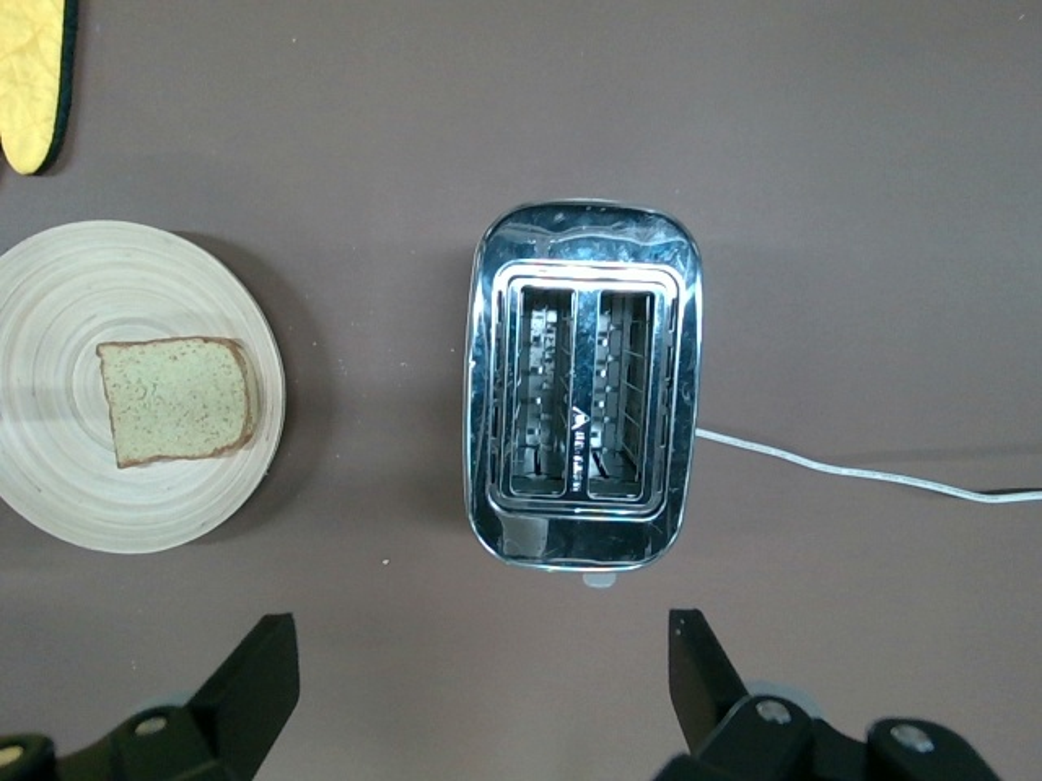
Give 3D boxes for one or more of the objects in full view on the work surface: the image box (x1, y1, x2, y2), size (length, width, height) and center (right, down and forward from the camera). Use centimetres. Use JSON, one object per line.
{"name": "chrome toaster", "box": [464, 200, 702, 573], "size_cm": [24.1, 15.2, 18.5], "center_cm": [4.2, -0.9, 50.5]}

